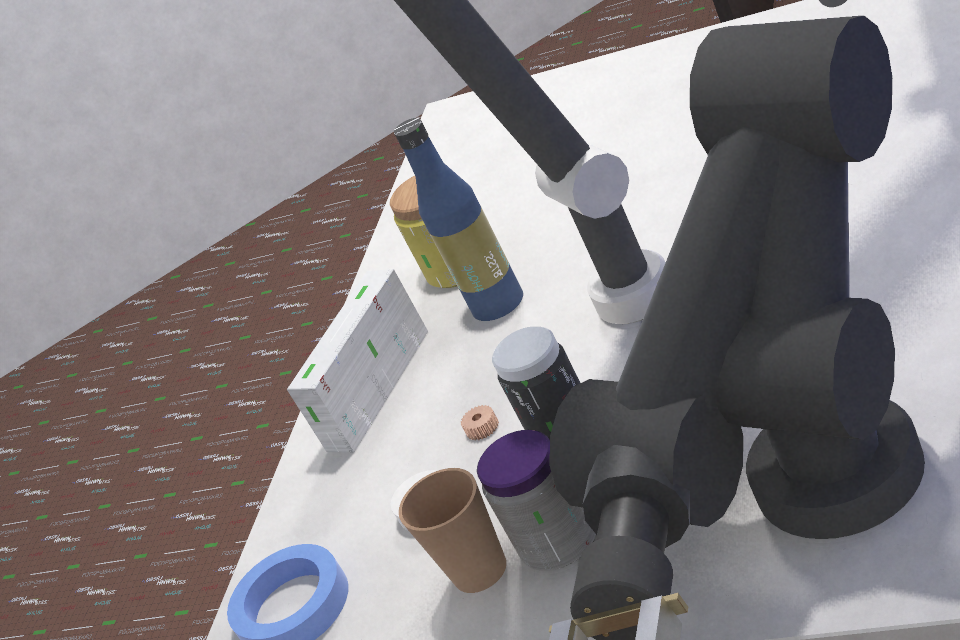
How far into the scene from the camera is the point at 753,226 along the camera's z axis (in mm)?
1116

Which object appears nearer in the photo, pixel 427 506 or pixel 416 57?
pixel 427 506

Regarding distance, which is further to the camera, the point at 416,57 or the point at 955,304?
the point at 416,57

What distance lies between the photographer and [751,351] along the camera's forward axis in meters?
1.130

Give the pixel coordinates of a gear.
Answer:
(479, 422)

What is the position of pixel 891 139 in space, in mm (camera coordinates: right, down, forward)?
(424, -186, 1570)

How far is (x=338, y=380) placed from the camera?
1.510 meters

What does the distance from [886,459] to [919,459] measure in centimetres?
3.0

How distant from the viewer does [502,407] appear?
148.6 cm

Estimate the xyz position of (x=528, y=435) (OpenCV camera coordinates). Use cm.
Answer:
(4.0, 9.6, 126.1)

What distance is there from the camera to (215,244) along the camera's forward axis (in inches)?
155.37

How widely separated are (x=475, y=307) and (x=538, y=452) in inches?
15.37

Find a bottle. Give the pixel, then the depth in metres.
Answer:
[459,228], 1.544 metres

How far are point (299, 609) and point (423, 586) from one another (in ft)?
0.365

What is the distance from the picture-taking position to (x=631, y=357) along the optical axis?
1175 mm

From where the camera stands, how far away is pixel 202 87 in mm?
3776

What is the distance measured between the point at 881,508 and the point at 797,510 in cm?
6.3

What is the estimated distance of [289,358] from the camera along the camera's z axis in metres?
3.364

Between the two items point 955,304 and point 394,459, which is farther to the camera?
point 394,459
